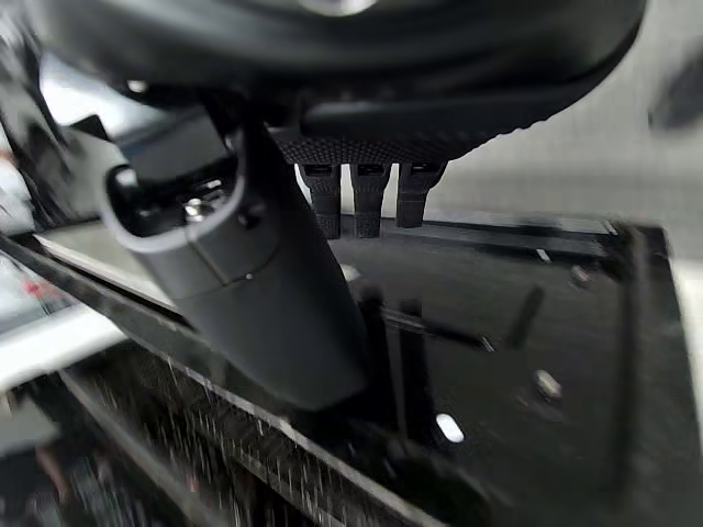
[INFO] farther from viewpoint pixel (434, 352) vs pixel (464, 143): pixel (434, 352)
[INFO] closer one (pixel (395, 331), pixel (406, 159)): pixel (406, 159)
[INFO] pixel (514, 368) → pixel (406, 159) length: 81 millimeters
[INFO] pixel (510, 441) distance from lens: 89 millimeters
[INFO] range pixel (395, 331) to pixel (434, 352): 21 millimeters
